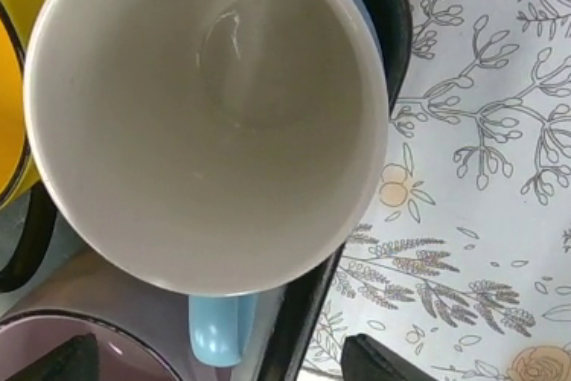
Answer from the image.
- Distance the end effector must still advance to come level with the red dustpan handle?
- I don't see the red dustpan handle anywhere in the frame.
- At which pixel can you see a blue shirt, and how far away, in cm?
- I don't see any blue shirt in this image.
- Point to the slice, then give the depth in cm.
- This image doesn't seem to have a slice in it.
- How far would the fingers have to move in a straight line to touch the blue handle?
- 1.3 cm
